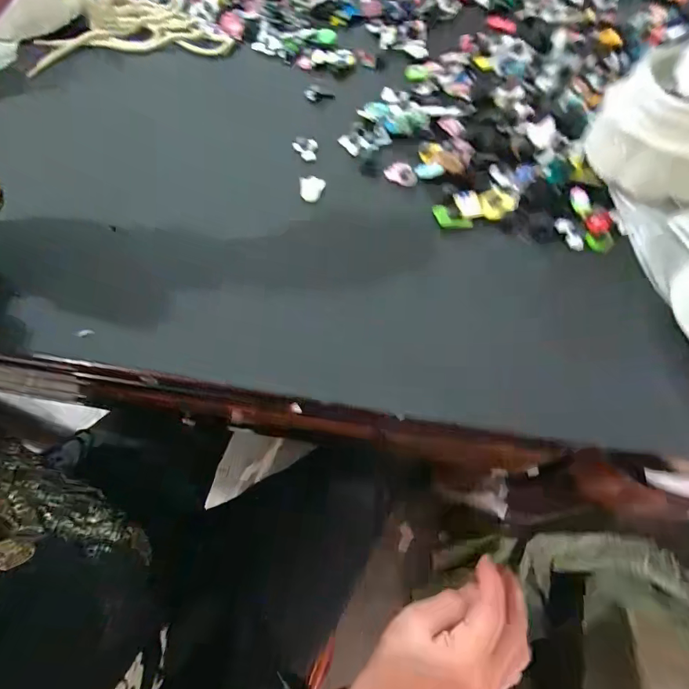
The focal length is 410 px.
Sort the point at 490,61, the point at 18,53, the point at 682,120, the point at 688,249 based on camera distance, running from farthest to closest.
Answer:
the point at 18,53
the point at 490,61
the point at 688,249
the point at 682,120

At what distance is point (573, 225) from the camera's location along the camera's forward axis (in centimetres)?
34.0

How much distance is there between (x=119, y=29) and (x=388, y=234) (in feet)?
1.580

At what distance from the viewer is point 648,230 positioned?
13.10 inches

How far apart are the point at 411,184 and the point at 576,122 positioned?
0.580 ft

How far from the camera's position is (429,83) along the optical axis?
0.446 metres

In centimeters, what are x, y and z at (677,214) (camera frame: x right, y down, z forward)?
(26.3, -10.2, 32.3)

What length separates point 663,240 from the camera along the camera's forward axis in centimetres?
33.0

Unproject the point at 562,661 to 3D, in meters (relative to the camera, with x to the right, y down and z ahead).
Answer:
(0.357, 0.520, 0.671)

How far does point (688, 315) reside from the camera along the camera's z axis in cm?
26.6

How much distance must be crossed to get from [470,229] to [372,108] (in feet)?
0.616

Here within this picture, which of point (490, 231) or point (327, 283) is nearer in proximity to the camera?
point (490, 231)

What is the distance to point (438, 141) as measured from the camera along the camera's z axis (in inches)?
15.44

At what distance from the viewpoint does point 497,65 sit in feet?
1.450

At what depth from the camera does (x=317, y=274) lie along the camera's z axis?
1.468 ft

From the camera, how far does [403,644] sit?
0.273m

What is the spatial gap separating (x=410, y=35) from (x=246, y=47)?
205mm

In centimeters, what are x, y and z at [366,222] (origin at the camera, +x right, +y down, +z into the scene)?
(2.1, -11.7, 39.4)

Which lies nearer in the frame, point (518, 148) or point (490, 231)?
point (490, 231)

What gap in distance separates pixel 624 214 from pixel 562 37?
0.833 ft

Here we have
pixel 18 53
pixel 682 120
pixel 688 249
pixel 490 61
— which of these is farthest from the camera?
pixel 18 53

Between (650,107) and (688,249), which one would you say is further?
(688,249)

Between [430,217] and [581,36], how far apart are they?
0.336 meters
